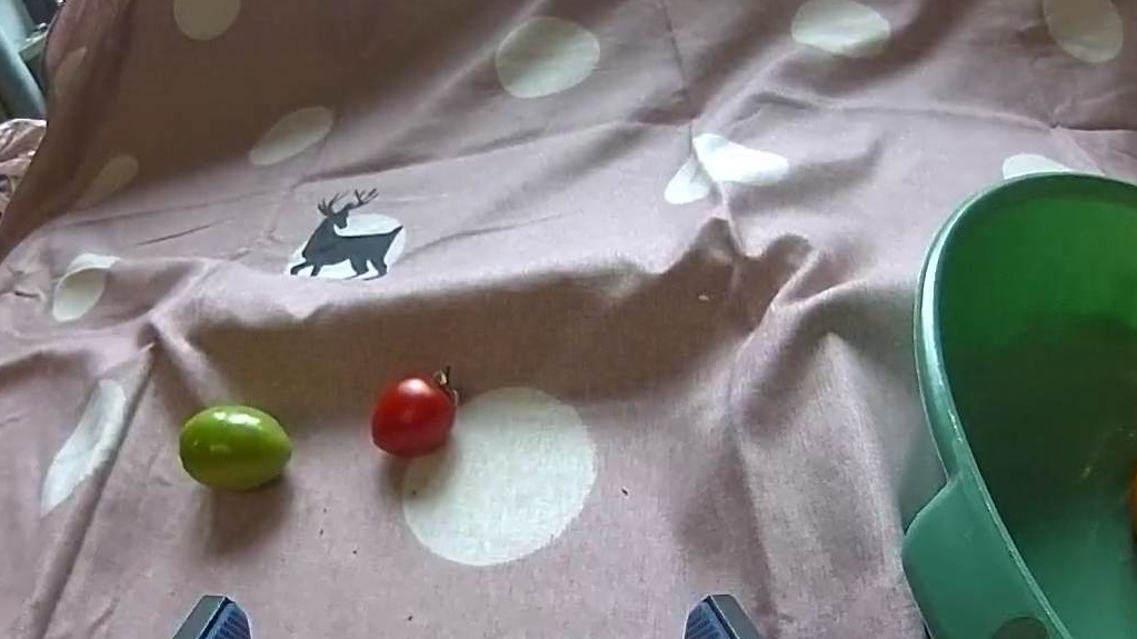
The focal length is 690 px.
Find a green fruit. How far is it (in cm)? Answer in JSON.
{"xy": [231, 448], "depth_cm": 24.3}
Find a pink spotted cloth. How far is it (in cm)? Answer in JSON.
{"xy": [608, 112], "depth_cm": 36.1}
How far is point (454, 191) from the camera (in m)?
0.36
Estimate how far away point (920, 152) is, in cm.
28.9
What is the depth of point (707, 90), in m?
0.35
